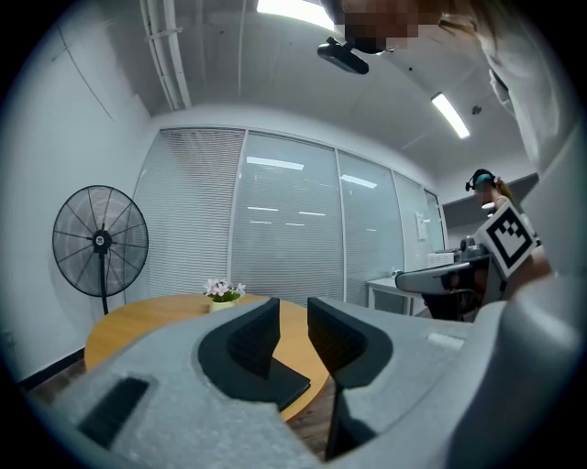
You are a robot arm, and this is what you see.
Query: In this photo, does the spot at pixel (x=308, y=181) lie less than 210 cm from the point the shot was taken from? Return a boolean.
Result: true
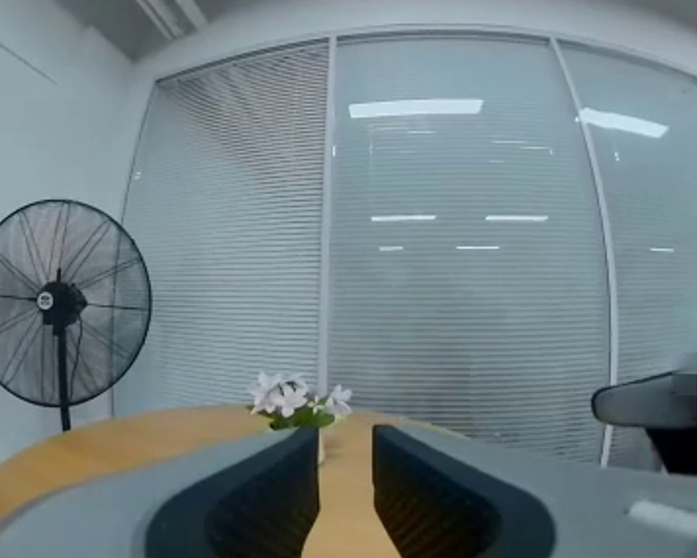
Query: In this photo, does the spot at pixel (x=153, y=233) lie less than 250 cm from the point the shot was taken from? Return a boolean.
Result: true
